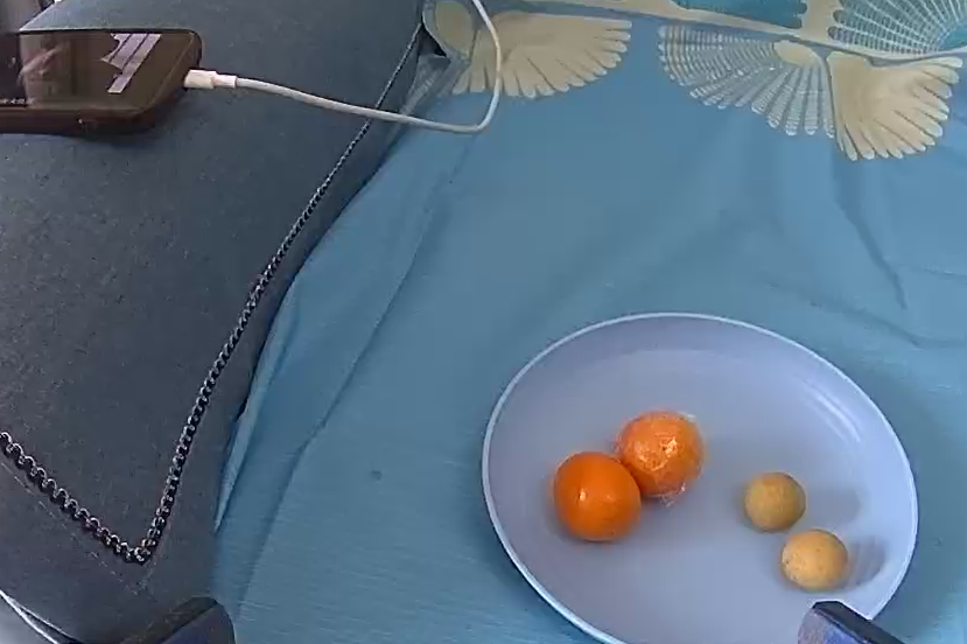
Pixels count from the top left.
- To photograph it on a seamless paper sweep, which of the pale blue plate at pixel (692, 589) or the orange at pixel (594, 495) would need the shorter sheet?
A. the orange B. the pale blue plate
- A. the orange
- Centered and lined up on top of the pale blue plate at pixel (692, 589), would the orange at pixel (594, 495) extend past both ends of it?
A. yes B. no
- B. no
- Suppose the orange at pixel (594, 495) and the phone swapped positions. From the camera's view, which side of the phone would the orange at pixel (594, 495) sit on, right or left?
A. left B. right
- A. left
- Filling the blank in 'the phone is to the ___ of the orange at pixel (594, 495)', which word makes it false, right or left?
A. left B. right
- B. right
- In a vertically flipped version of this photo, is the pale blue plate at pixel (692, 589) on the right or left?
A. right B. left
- A. right
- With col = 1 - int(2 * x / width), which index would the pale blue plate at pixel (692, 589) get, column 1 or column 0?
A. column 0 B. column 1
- A. column 0
